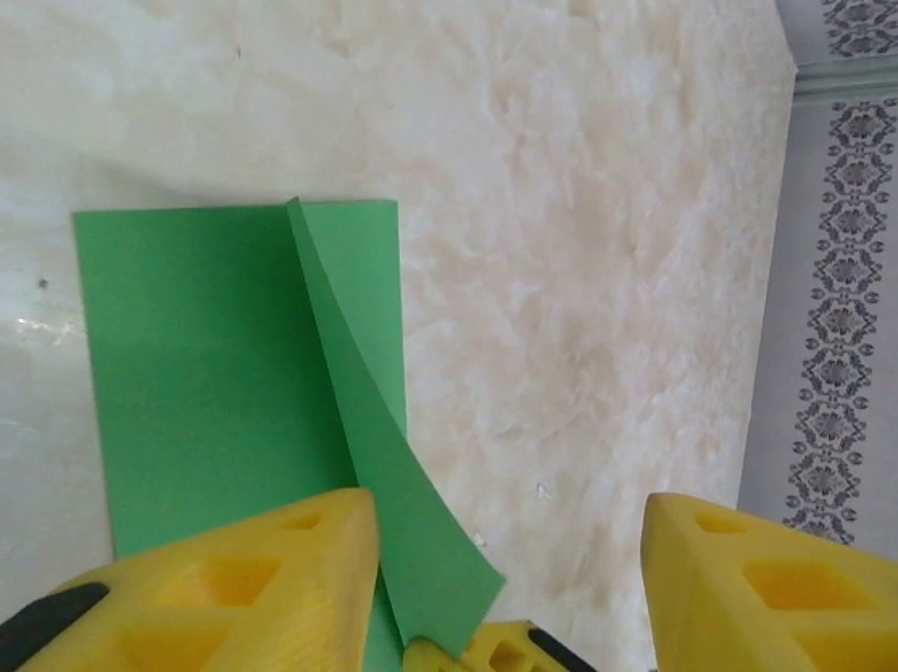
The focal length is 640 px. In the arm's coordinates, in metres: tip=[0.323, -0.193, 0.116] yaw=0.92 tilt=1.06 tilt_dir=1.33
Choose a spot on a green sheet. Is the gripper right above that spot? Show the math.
Green sheet: at (220, 413)
Spot straight below the gripper: (138, 411)
Gap right in the image ≈ 0.021 m
Gap up in the image ≈ -0.006 m
Image right, in the arm's axes = (cos(yaw), sin(yaw)) = (cos(0.92), sin(0.92)) = (0.606, 0.796)
Image up, in the arm's axes = (-sin(yaw), cos(yaw)) = (-0.796, 0.606)
Move = gap right × image right + gap up × image up = 0.021 × (0.606, 0.796) + (-0.006) × (-0.796, 0.606) = (0.018, 0.013) m
New position = tip + move = (0.323, -0.193) + (0.018, 0.013) = (0.341, -0.180) m
Distance to move = √(0.018² + 0.013²) = 0.022 m
Lined up (within 0.02 m)? 0.022 ≥ 0.02, so no
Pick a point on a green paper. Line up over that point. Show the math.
Green paper: at (431, 566)
Spot straight below the gripper: (138, 411)
Gap right in the image ≈ 0.047 m
Gap up in the image ≈ -0.046 m
Image right, in the arm's axes = (cos(yaw), sin(yaw)) = (cos(0.92), sin(0.92)) = (0.606, 0.796)
Image up, in the arm's axes = (-sin(yaw), cos(yaw)) = (-0.796, 0.606)
Move = gap right × image right + gap up × image up = 0.047 × (0.606, 0.796) + (-0.046) × (-0.796, 0.606) = (0.065, 0.010) m
New position = tip + move = (0.323, -0.193) + (0.065, 0.010) = (0.388, -0.183) m
Distance to move = √(0.065² + 0.010²) = 0.066 m
Already lined up (within 0.02 m)? 0.066 ≥ 0.02, so no
